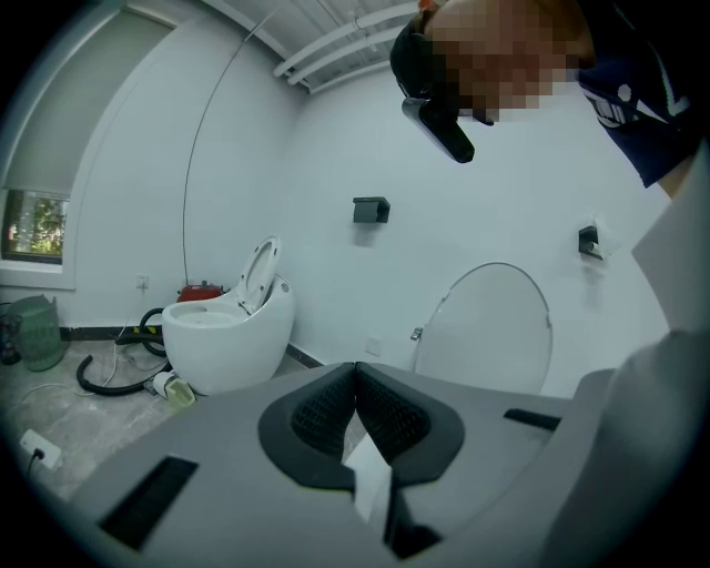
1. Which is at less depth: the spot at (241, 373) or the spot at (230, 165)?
The spot at (241, 373).
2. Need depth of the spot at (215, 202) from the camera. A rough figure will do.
105 cm.
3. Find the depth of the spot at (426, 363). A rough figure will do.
43 cm.
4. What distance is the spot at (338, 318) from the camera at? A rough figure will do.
101 cm.
